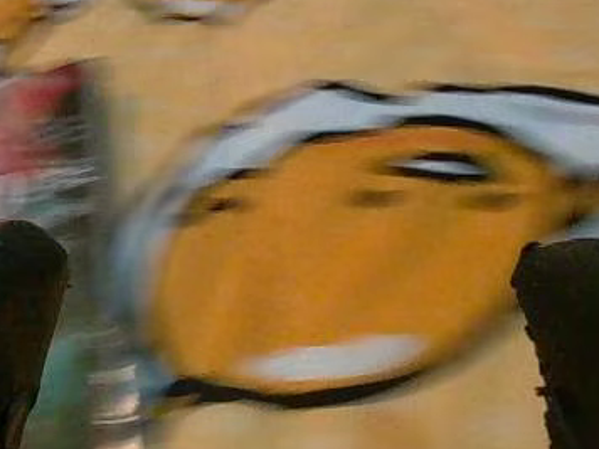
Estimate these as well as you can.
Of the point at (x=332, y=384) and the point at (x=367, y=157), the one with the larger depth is the point at (x=367, y=157).
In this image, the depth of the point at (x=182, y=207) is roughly 26.1 centimetres.
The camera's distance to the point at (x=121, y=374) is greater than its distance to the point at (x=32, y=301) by 13.5 centimetres.
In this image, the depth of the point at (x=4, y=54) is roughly 37.9 centimetres.
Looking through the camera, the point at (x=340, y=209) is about 24.1 centimetres away.
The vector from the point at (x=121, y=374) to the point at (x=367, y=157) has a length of 11.6 centimetres.
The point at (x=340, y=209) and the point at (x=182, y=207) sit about 6.3 centimetres from each other.
